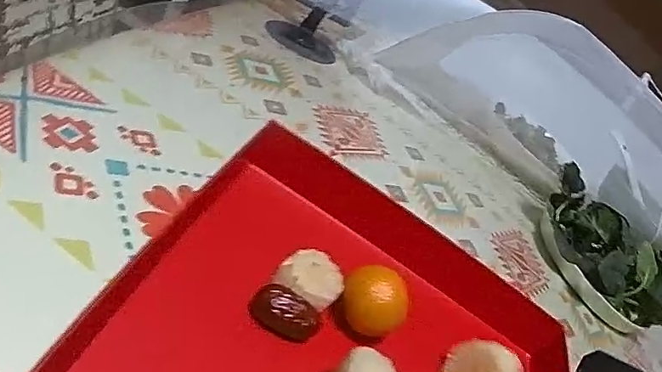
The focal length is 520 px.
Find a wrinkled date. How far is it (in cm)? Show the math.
Location: (274, 307)
Edge pixels: (255, 293), (314, 332)
Size in the image = sqrt((314 - 255)^2 + (332 - 293)^2) = 71 px
Actual size ≈ 3.1 cm
Depth = focal length * actual size / size in the image = 520 * 3.1 / 71 = 22.7 cm
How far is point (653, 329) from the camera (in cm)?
51.0
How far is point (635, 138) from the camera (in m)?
0.575
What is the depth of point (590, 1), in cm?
125.1
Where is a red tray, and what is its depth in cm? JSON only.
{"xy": [169, 353], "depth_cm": 20.1}
